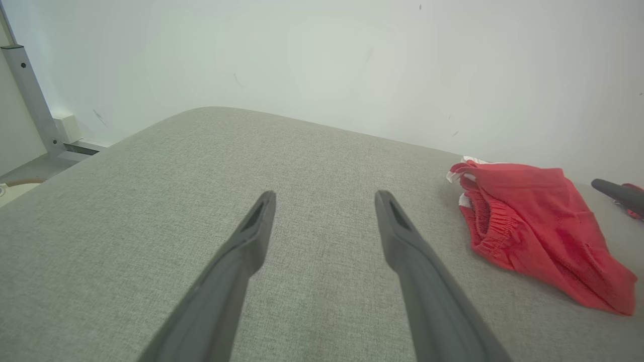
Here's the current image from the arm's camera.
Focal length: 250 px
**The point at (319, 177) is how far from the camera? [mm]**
306 mm

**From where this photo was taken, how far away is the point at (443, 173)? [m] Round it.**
0.37 m

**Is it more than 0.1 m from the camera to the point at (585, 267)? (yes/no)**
Yes

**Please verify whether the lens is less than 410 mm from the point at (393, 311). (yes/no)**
Yes

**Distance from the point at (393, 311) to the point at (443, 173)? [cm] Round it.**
25 cm

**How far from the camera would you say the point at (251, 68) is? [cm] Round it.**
60 cm

